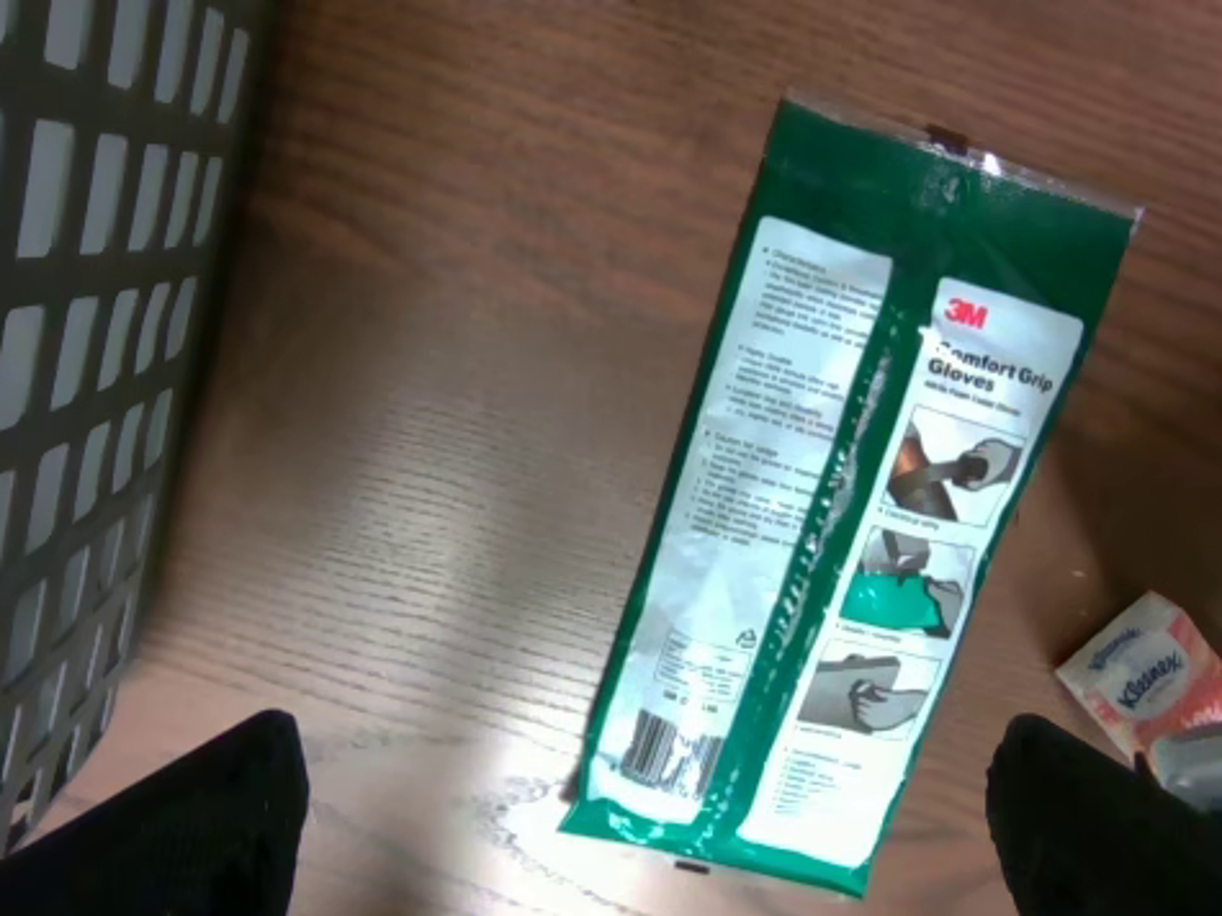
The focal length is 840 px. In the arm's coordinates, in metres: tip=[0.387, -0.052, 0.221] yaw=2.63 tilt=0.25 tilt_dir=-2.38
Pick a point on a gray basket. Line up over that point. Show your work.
Gray basket: pixel (27, 119)
Going straight down, the gripper lands at: (594, 422)
Offset right in the image ≈ -0.104 m
Offset up in the image ≈ 0.081 m
Image right, in the arm's axes = (cos(yaw), sin(yaw)) = (cos(2.63), sin(2.63)) = (-0.872, 0.490)
Image up, in the arm's axes = (-sin(yaw), cos(yaw)) = (-0.490, -0.872)
Move = offset right × image right + offset up × image up = -0.104 × (-0.872, 0.490) + 0.081 × (-0.490, -0.872) = (0.051, -0.122) m
Target = tip + move = (0.387, -0.052) + (0.051, -0.122) = (0.438, -0.174) m
Length of the move = √(0.051² + (-0.122)²) = 0.132 m
Lined up already (within 0.02 m)? 0.132 ≥ 0.02, so no
